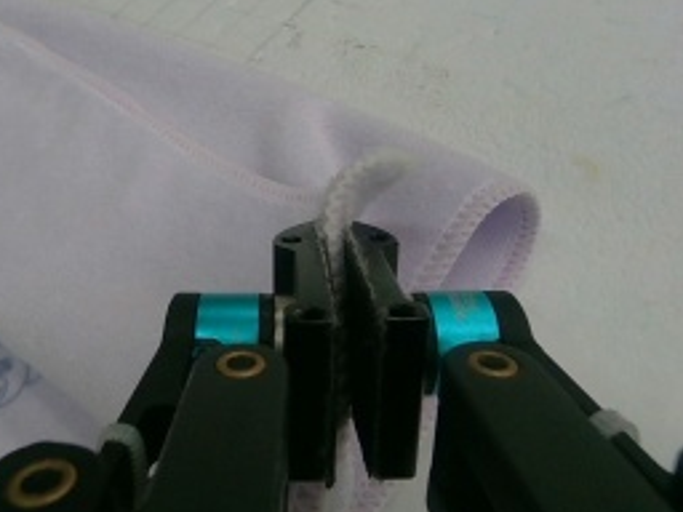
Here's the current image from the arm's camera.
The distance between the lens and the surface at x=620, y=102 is 0.193 metres.
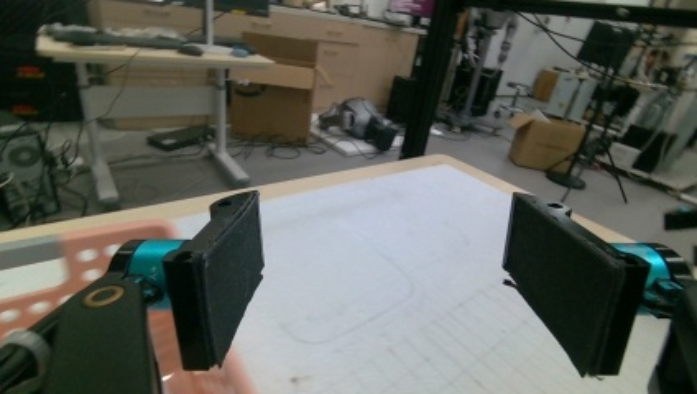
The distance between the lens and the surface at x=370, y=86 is 3.328 metres.
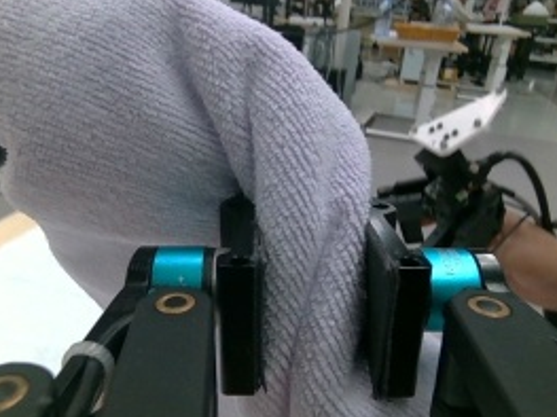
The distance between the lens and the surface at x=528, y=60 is 5.791 metres.
